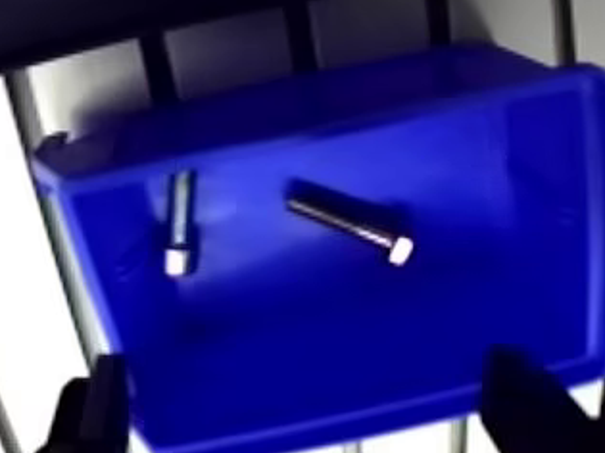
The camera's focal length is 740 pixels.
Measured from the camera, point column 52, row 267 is 10.6 in away.
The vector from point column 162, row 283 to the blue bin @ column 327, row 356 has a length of 2.6 in.
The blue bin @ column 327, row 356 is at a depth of 10.0 in.
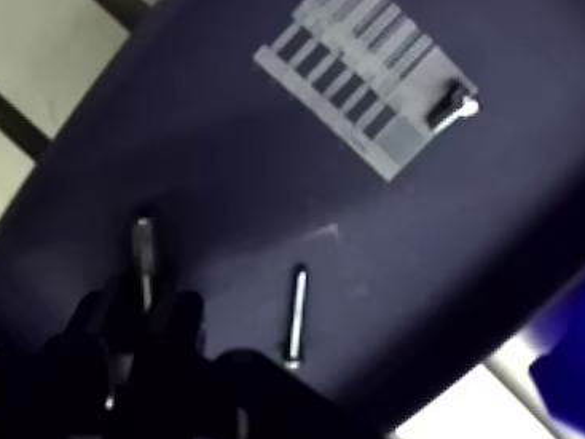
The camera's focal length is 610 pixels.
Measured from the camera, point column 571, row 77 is 6.2 in away.
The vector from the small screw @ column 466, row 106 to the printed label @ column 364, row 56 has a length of 1.2 in.
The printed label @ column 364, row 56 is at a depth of 6.1 in.
